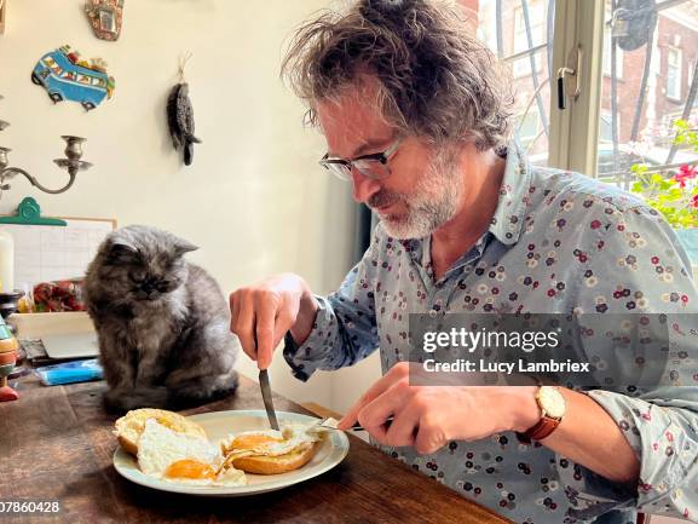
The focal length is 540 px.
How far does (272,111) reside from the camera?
2.45 m

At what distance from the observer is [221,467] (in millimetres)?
665

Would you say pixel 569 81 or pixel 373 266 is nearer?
pixel 373 266

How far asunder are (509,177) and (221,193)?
5.36 ft

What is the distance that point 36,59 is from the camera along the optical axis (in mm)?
1887

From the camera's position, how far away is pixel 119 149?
6.80 ft

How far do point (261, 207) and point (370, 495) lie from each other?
6.33ft

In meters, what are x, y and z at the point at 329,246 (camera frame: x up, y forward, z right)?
(0.08, 2.61, -0.09)

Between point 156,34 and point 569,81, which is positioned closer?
point 569,81

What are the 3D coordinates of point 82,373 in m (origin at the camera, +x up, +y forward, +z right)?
(-0.24, 1.16, -0.58)

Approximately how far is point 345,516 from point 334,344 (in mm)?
588

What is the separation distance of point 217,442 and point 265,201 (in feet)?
5.69

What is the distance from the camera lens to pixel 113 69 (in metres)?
2.03

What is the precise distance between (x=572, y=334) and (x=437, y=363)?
0.22m

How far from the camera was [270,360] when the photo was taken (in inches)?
34.0

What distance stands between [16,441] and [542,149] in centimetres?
176

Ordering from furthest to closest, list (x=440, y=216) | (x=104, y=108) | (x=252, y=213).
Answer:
(x=252, y=213) > (x=104, y=108) > (x=440, y=216)

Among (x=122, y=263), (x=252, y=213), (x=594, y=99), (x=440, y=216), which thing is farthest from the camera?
(x=252, y=213)

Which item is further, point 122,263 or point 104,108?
point 104,108

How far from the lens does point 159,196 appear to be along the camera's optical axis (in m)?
2.17

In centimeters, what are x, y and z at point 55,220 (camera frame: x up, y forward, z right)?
(15, 190, -104)

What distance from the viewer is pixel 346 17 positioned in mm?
925

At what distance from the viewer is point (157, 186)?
217 centimetres
